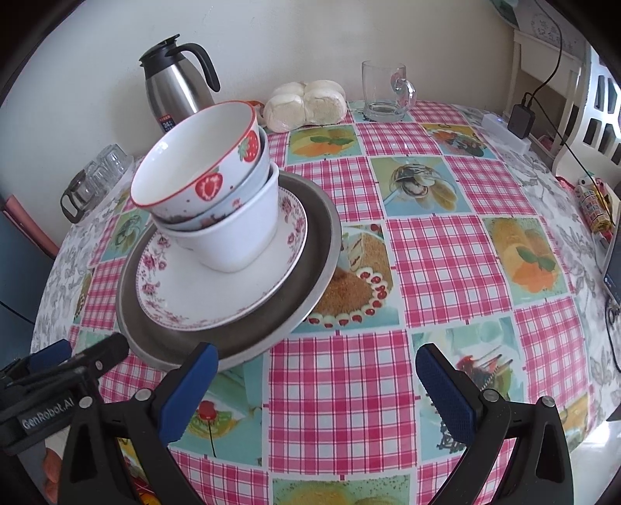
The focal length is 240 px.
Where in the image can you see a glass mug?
(384, 91)

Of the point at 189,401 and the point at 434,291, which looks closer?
the point at 189,401

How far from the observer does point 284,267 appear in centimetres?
19.5

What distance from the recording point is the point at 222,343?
156mm

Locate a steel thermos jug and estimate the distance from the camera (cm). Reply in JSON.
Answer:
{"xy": [175, 93], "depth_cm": 29.2}

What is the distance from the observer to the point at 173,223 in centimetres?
14.5

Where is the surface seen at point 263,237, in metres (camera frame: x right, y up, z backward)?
(-0.044, 0.031, -0.201)

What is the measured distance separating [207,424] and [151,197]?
0.677 ft

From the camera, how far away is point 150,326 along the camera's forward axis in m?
0.166

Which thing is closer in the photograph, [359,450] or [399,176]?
[359,450]

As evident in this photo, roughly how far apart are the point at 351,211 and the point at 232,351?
0.651ft

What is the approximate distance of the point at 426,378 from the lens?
3.67 inches

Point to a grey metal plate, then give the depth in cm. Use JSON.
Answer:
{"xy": [311, 280], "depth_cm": 17.2}

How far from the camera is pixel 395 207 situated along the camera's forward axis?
0.859 feet

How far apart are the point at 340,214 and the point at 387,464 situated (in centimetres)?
25.7

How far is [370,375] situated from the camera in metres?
0.181

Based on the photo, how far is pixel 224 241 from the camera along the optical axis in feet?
0.539

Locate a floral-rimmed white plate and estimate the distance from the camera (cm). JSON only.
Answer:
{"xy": [217, 288], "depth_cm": 20.0}

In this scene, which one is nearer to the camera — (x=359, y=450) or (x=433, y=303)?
(x=359, y=450)

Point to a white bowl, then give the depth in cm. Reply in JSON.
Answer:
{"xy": [241, 241], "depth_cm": 17.7}

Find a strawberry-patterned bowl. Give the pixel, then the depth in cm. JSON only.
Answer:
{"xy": [202, 155], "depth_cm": 19.2}

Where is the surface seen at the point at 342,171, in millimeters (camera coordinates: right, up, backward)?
(38, 140, -305)

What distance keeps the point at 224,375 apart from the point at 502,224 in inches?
14.06
